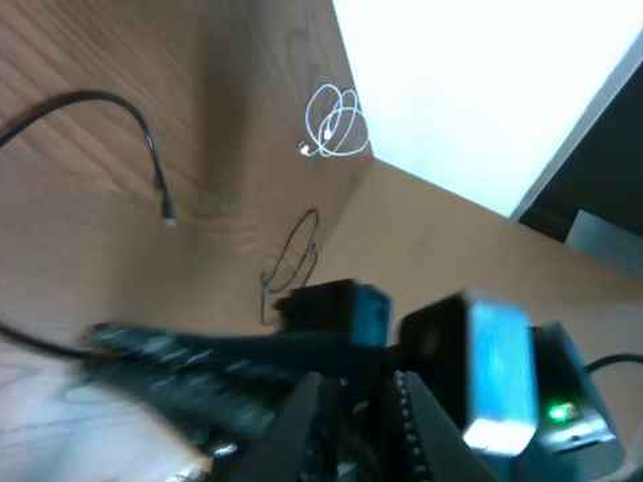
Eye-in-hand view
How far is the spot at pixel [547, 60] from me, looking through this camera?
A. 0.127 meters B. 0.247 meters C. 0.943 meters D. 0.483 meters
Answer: D. 0.483 meters
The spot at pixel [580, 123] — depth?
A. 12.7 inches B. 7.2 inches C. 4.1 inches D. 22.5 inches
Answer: D. 22.5 inches
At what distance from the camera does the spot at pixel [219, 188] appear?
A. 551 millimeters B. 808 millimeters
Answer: A. 551 millimeters
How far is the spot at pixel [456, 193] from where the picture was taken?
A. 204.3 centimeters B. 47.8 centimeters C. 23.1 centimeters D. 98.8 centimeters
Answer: D. 98.8 centimeters
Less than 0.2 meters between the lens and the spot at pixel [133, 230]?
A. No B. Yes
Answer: A. No
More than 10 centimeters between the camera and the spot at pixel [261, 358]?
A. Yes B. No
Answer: A. Yes
